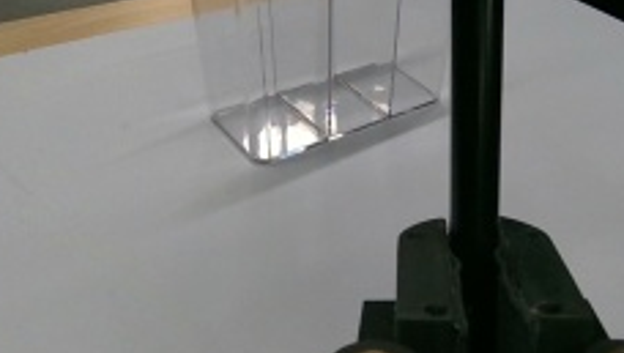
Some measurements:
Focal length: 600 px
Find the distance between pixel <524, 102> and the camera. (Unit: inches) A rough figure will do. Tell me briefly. Looks like 14 inches.
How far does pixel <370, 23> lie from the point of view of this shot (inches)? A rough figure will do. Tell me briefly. Roughly 12 inches from the viewpoint.
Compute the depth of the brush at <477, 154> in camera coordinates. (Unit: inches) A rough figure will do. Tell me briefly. The depth is 3 inches.
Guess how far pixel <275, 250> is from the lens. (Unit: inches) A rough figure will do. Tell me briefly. 10 inches from the camera.
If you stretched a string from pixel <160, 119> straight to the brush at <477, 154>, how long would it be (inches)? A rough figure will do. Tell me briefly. Straight line: 11 inches.
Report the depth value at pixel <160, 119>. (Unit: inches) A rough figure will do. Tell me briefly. 14 inches from the camera.
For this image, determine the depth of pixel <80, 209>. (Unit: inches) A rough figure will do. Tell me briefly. I'd estimate 11 inches.
